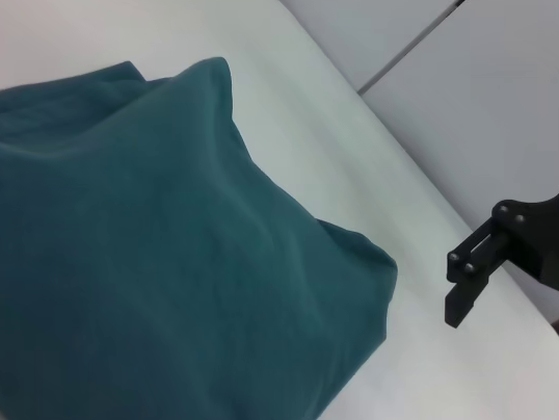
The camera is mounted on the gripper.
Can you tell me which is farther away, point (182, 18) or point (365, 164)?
point (365, 164)
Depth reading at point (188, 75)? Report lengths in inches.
13.6
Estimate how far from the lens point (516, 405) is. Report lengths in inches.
22.2
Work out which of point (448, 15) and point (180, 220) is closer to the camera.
point (180, 220)
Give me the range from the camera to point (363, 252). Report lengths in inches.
15.8
